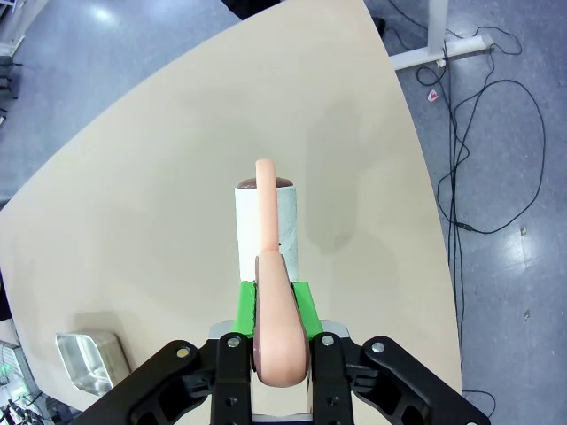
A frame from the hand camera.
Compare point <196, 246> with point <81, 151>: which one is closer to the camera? point <196, 246>
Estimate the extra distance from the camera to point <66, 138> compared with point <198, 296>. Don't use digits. fifty-nine inches
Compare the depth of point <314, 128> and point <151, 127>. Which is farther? point <151, 127>
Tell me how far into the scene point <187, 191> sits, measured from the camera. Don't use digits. sixteen inches
